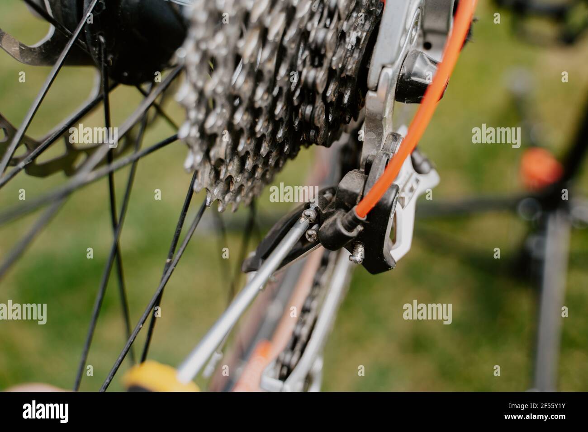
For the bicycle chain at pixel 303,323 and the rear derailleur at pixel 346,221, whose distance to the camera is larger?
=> The bicycle chain
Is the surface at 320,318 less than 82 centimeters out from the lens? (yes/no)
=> Yes
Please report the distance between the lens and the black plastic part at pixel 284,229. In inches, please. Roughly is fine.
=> About 10 inches
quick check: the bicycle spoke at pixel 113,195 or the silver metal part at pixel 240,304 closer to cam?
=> The silver metal part
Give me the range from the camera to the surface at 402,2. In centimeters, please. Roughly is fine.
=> About 23 centimeters
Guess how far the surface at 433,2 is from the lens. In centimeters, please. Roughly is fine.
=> About 26 centimeters
